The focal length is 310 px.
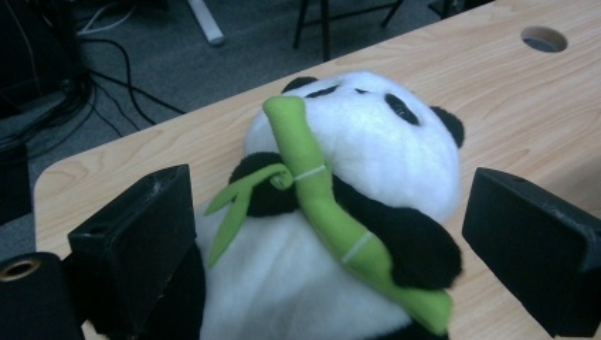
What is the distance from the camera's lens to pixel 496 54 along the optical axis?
13.63 inches

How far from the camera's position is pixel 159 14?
1524mm

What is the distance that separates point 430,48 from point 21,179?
4.363 ft

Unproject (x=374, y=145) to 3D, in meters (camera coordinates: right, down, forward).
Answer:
(0.038, -0.013, 0.160)

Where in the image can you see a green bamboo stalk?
[333, 220]

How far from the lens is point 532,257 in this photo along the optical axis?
0.07m

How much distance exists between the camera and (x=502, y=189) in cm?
8.0

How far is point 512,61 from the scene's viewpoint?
13.34 inches

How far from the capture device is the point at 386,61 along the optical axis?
34.6 cm

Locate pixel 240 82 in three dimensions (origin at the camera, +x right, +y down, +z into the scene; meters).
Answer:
(-0.245, -0.356, 1.250)

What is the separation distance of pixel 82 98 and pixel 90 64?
0.737 ft

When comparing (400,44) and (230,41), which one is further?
(230,41)

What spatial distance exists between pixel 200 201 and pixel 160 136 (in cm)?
8.8

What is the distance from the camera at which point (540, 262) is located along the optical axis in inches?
2.75

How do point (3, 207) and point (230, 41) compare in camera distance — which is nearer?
point (3, 207)

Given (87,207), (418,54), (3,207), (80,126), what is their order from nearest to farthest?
(87,207) → (418,54) → (3,207) → (80,126)

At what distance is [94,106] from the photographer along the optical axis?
121.7 centimetres

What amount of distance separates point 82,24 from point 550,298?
1.97 metres
